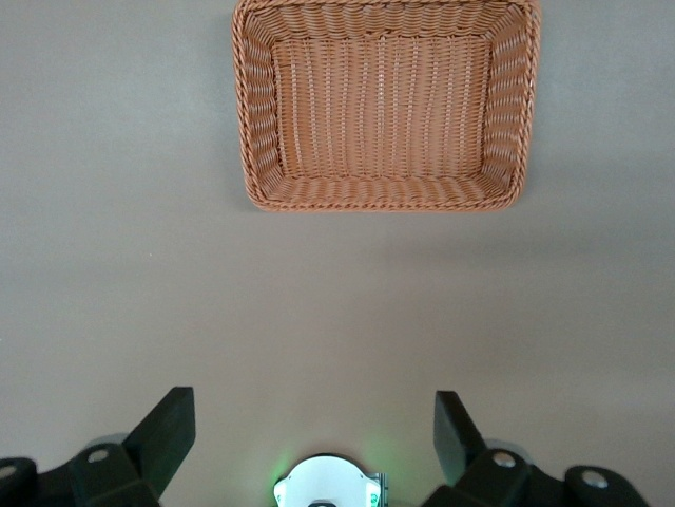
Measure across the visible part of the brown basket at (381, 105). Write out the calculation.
Actual span ≈ 34.1 cm
Edges: (238, 105), (532, 105)
Span in pixels = 532 - 238 = 294 px
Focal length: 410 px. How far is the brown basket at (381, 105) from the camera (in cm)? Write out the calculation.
Depth = focal length × actual span / span in pixels = 410 × 34.1 / 294 = 47.6 cm
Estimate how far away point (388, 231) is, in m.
0.582
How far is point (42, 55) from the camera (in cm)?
51.9
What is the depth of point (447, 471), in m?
0.131
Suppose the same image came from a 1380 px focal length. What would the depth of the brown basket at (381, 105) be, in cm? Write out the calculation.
Depth = focal length × actual span / span in pixels = 1380 × 34.1 / 294 = 160.1 cm
